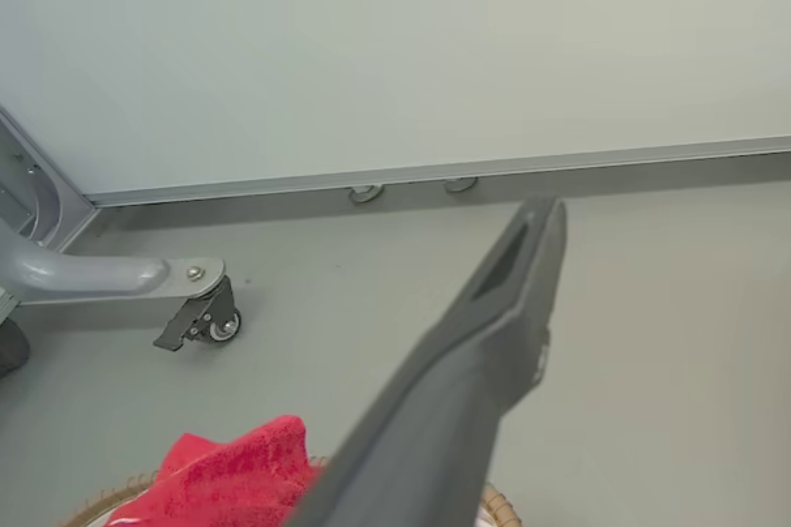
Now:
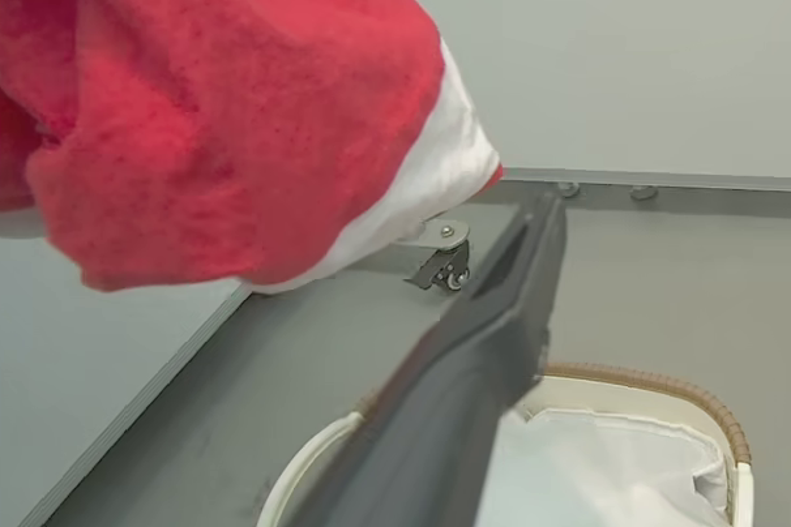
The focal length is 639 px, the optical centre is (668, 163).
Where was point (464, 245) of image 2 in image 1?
[222, 288]
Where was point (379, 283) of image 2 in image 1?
[126, 346]
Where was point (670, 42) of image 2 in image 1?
[435, 5]
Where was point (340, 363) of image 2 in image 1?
[81, 455]
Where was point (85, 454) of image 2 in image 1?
out of view
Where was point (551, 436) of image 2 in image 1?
out of view
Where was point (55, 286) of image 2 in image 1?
out of view
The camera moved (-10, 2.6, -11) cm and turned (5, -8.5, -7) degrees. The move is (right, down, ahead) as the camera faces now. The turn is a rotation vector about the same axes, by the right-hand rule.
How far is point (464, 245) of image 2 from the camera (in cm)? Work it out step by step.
Match in image 1: (222, 288)
Lens distortion: small
With the camera's turn undone = (222, 288) rotated by (-5, 8.5, 7) degrees = (331, 287)
Disparity in x = 331 − 464 = -133 px
Pixels from centre = 331 − 668 = -337 px
Depth = (focal length × move right − pixels from centre × move ahead) / disparity = (639 × (-10) − (-337) × (-11)) / (-133) = (-6390 − 3707) / (-133) = -10097 / (-133) = 75.9 cm
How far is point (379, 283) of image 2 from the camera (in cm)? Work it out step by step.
Match in image 1: (126, 346)
Lens distortion: too large to triangulate
Depth by eye ≈ 79.2 cm
